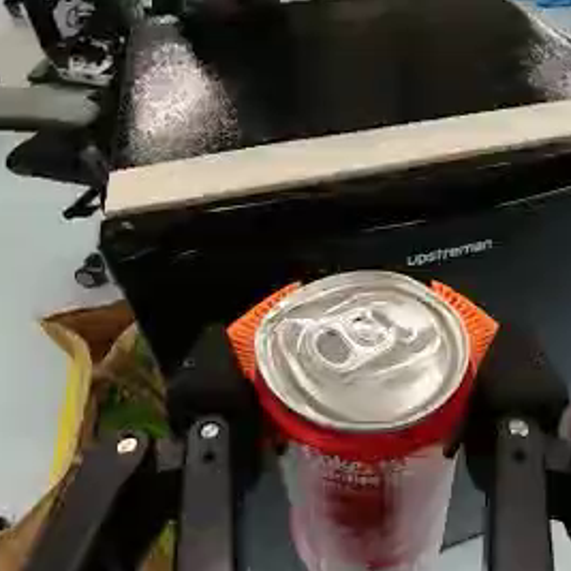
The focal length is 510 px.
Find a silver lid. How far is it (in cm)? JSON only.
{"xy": [362, 349], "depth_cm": 13.8}
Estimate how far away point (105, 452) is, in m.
0.120
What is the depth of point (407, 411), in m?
0.126
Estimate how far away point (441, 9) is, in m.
0.634
